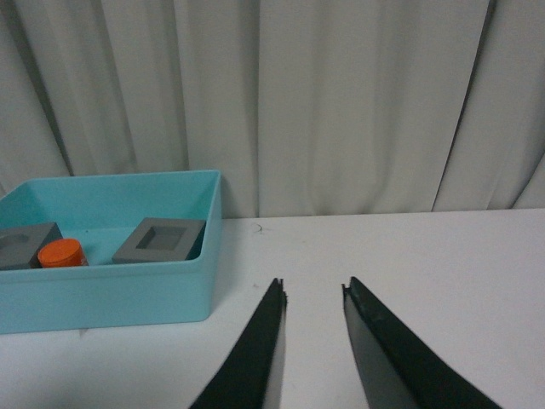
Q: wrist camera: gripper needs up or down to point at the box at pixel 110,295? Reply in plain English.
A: Head down to aim at the box at pixel 110,295.
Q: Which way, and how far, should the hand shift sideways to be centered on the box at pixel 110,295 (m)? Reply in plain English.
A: 0.191 meters to the left, roughly.
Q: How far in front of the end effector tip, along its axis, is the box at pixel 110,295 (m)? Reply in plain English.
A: 0.202 meters along the approach axis.
